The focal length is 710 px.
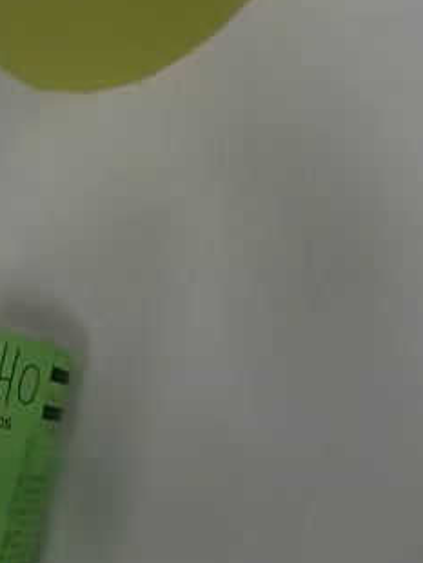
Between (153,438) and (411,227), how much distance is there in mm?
109

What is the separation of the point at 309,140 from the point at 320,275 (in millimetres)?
47

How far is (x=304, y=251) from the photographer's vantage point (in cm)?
24.7

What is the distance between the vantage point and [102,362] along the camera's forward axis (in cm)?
26.2

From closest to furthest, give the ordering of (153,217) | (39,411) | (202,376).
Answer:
(39,411) < (202,376) < (153,217)

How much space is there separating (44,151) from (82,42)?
0.05m

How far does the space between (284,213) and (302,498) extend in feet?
0.31

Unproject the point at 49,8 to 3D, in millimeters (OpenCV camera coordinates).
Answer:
(-52, -85, 236)

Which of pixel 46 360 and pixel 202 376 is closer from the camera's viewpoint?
pixel 46 360

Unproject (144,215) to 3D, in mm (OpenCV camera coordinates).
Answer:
(-25, -24, 271)

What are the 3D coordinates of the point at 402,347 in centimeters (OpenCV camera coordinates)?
(5.8, 2.1, 22.8)

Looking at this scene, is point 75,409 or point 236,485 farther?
point 75,409

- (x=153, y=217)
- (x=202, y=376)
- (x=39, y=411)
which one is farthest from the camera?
(x=153, y=217)

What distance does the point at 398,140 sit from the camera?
9.67 inches

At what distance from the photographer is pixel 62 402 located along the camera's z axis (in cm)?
23.8

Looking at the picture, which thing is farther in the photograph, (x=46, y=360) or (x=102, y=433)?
(x=102, y=433)

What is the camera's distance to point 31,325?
0.907 ft

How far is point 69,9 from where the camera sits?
0.784 feet

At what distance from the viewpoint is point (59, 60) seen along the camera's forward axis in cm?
27.0

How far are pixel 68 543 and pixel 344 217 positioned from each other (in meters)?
0.15

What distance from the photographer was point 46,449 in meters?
0.23

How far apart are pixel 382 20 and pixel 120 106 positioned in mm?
96

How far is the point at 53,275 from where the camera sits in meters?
0.28
